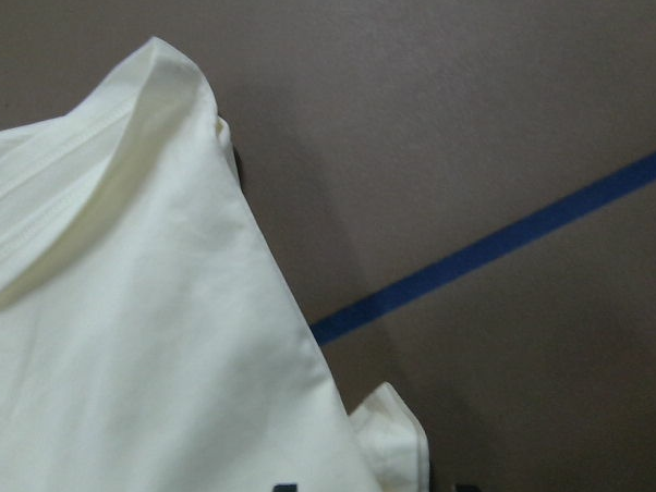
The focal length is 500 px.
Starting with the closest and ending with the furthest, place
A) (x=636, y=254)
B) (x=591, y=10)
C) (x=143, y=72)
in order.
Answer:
(x=636, y=254) → (x=591, y=10) → (x=143, y=72)

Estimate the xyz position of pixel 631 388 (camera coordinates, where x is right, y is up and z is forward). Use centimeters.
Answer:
(11.1, -5.2, 18.3)

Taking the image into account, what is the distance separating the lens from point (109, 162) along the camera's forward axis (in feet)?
0.785

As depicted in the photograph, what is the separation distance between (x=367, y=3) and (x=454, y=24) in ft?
0.140

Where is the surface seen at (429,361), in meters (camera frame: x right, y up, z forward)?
(0.040, -0.046, 0.200)

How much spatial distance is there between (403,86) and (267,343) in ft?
0.417

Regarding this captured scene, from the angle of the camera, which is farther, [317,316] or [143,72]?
[143,72]

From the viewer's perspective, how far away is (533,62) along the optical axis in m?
0.213

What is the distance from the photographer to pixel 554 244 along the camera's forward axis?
0.198m

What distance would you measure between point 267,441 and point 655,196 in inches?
7.02

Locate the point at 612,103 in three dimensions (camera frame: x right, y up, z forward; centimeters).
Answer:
(11.6, 5.8, 20.3)

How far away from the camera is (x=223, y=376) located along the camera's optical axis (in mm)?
204

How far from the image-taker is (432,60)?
0.735 feet

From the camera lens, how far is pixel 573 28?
21.2 centimetres

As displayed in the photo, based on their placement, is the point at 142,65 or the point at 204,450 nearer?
the point at 204,450

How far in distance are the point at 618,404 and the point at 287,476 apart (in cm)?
12.6

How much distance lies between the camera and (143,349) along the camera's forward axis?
0.218 metres

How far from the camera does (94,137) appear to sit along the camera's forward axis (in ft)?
0.805

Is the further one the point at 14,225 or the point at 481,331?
the point at 14,225

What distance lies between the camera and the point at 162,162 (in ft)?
0.772

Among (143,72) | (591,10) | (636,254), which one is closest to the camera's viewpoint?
(636,254)

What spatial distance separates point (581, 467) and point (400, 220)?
11.4cm

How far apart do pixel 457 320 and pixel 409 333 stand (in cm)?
2.0
